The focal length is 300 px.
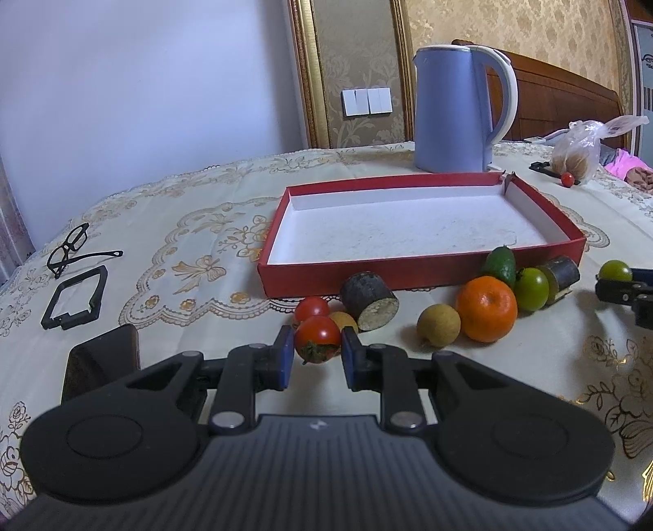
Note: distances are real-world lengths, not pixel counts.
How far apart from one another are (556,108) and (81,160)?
2062 millimetres

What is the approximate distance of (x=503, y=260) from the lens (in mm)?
189

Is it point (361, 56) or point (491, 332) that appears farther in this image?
point (361, 56)

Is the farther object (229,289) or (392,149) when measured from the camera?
(392,149)

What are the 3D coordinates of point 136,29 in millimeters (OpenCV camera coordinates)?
(-600, -759, 648)

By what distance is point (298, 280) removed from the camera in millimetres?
239

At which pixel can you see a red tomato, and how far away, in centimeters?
(317, 338), 14.1 centimeters

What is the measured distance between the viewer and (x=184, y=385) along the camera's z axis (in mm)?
74

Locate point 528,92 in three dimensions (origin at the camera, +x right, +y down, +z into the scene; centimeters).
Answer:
(93.1, -73.7, 95.4)

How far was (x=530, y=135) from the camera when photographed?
1.03 m

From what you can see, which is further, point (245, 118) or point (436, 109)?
point (245, 118)

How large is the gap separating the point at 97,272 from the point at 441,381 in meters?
0.41

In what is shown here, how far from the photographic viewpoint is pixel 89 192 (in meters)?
0.85

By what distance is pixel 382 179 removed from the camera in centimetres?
37.8

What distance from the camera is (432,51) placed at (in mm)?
386

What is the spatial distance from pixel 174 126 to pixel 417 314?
973 mm

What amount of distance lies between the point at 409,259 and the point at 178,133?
940 mm

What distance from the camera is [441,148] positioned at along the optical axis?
0.46m
